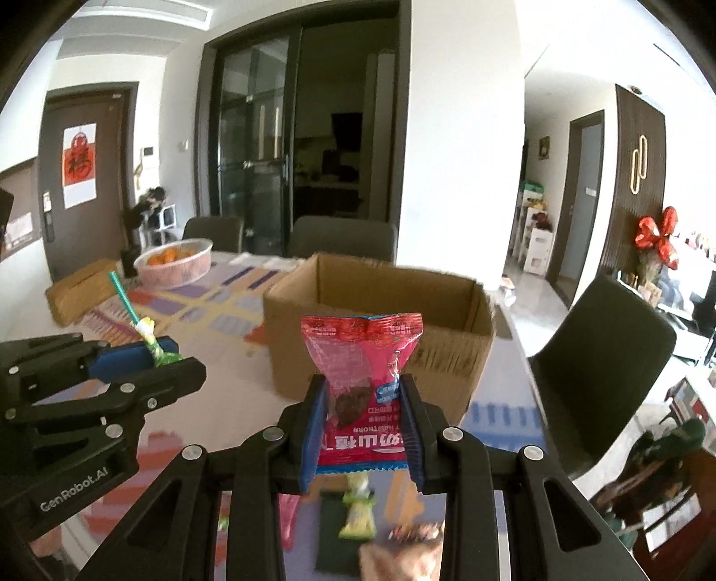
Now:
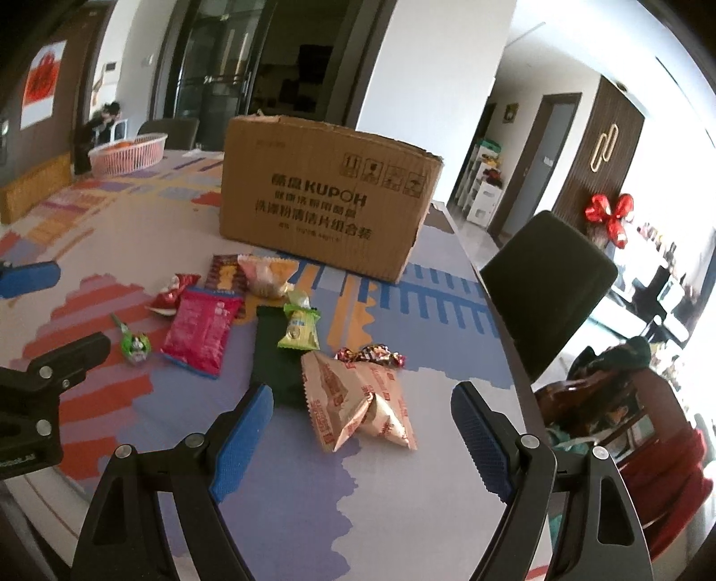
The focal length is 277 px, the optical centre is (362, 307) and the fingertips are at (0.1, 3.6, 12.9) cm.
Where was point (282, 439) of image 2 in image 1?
out of view
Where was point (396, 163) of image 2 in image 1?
[443, 348]
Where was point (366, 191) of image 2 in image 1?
[415, 373]
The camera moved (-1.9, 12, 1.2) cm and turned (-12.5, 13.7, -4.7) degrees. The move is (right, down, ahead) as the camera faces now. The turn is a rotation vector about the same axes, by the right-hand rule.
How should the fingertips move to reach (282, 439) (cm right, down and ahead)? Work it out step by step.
In image 1: out of view, so can't triangulate
Depth by eye ≈ 15.6 cm
Right of the camera ≈ -5.0 cm
Down from the camera ≈ 8.4 cm
From the fingertips = (right, down, depth) − fingertips = (-5.0, 8.4, 15.6) − (0.1, 3.6, 12.9) = (-5.1, 4.8, 2.7) cm
Is that point where the fingertips would close? no
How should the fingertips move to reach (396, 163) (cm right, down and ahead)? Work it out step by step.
In image 1: (443, 348)
Lens distortion: too large to triangulate
Depth by eye ≈ 23.1 cm
Right of the camera ≈ 3.2 cm
Down from the camera ≈ -13.5 cm
From the fingertips = (right, down, depth) − fingertips = (3.2, -13.5, 23.1) − (0.1, 3.6, 12.9) = (3.1, -17.1, 10.2) cm
Is that point where the fingertips would close? no
